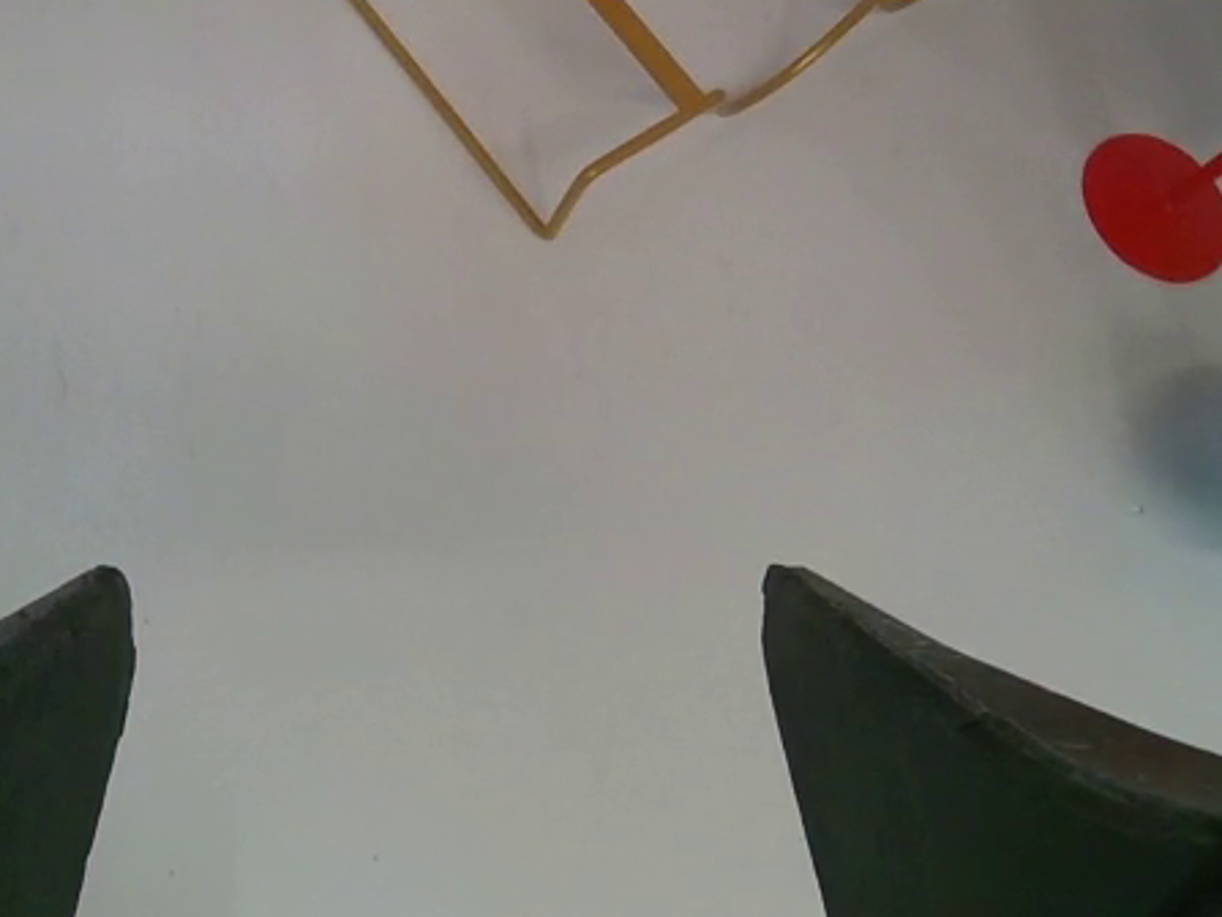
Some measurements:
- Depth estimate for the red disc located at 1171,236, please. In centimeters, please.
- 46.7 centimeters.
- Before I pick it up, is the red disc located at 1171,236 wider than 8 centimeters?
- Nope.
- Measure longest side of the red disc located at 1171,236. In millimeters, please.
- 73 millimeters.
